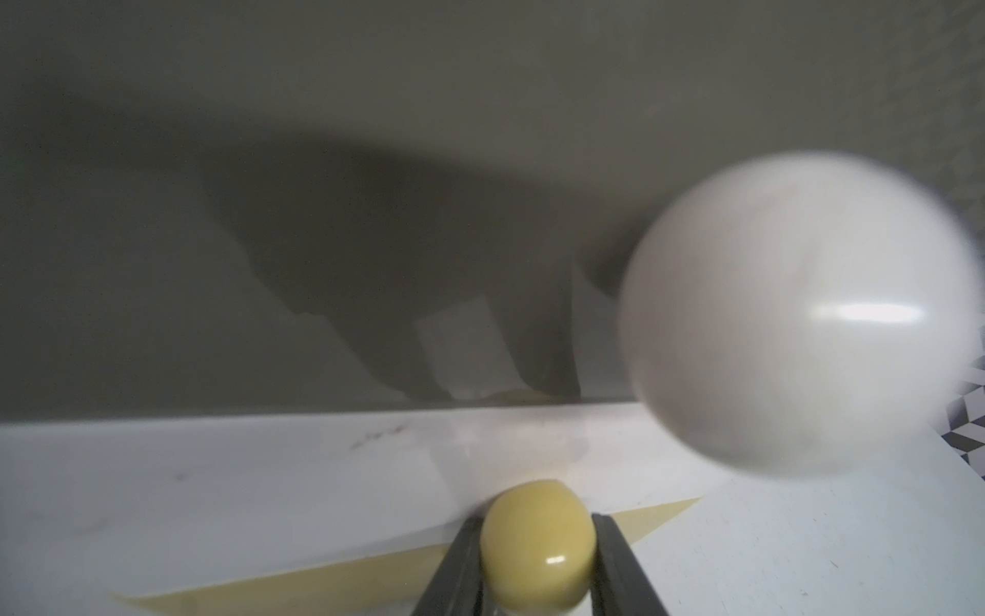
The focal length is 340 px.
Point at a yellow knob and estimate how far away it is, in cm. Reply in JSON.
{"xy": [538, 529], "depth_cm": 7.6}
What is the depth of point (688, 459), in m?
0.11
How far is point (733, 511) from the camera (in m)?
0.24
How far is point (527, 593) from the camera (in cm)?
7.2
